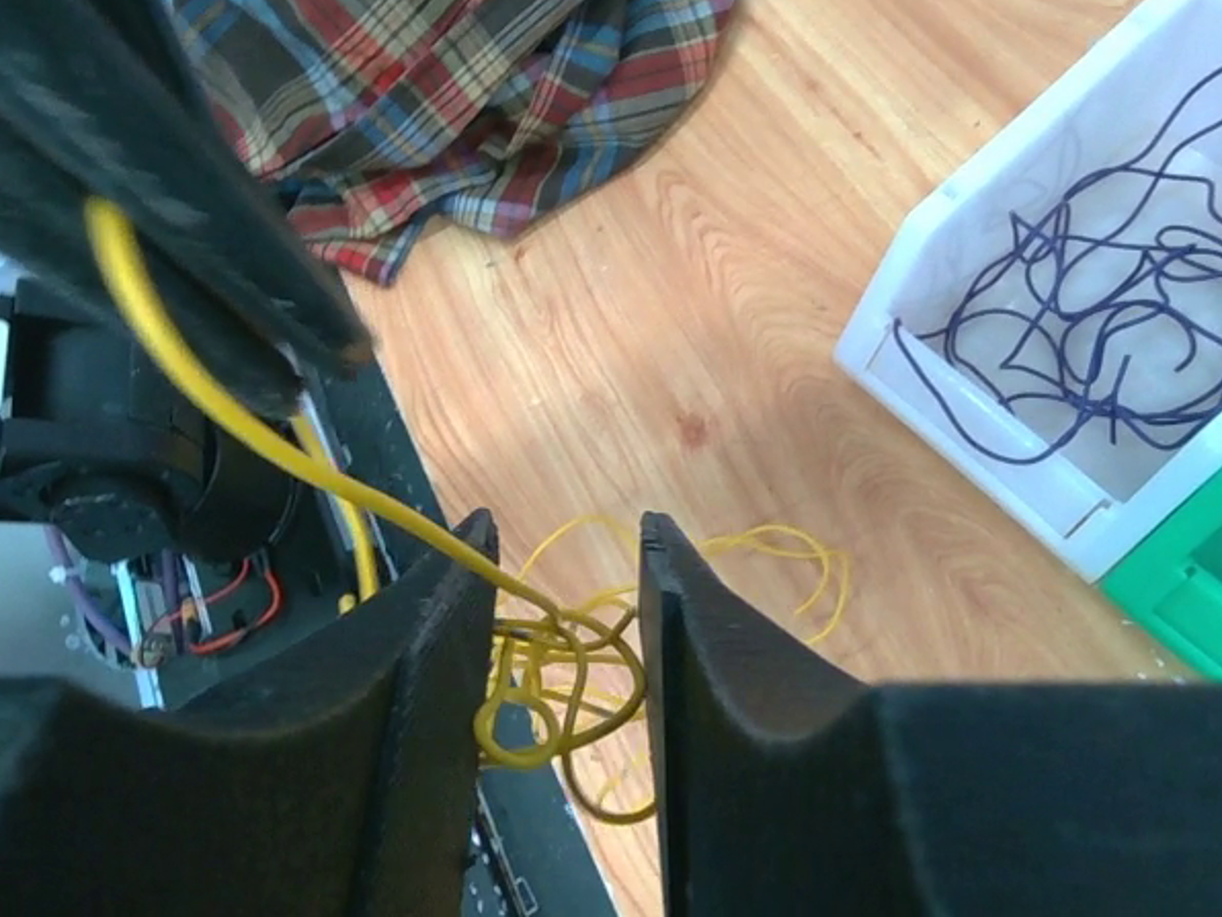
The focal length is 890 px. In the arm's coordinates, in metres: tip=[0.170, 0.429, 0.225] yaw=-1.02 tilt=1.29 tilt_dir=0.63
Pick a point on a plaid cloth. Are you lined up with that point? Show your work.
Plaid cloth: pixel (450, 74)
Where the gripper would land if lowered straight down: (571, 535)
Gap right in the image ≈ -0.107 m
Gap up in the image ≈ 0.262 m
Image right, in the arm's axes = (cos(yaw), sin(yaw)) = (cos(-1.02), sin(-1.02)) = (0.523, -0.852)
Image up, in the arm's axes = (-sin(yaw), cos(yaw)) = (0.852, 0.523)
Move = gap right × image right + gap up × image up = -0.107 × (0.523, -0.852) + 0.262 × (0.852, 0.523) = (0.167, 0.228) m
Target = tip + move = (0.170, 0.429) + (0.167, 0.228) = (0.337, 0.657) m
Length of the move = √(0.167² + 0.228²) = 0.283 m
Lined up (within 0.02 m)? 0.283 ≥ 0.02, so no
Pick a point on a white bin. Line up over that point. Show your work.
White bin: pixel (1089, 126)
Where the gripper would land if lowered straight down: (571, 535)
Gap right in the image ≈ 0.145 m
Gap up in the image ≈ 0.182 m
Image right, in the arm's axes = (cos(yaw), sin(yaw)) = (cos(-1.02), sin(-1.02)) = (0.523, -0.852)
Image up, in the arm's axes = (-sin(yaw), cos(yaw)) = (0.852, 0.523)
Move = gap right × image right + gap up × image up = 0.145 × (0.523, -0.852) + 0.182 × (0.852, 0.523) = (0.231, -0.028) m
Target = tip + move = (0.170, 0.429) + (0.231, -0.028) = (0.401, 0.401) m
Length of the move = √(0.231² + (-0.028)²) = 0.233 m
Lined up to begin with (within 0.02 m)? 0.233 ≥ 0.02, so no
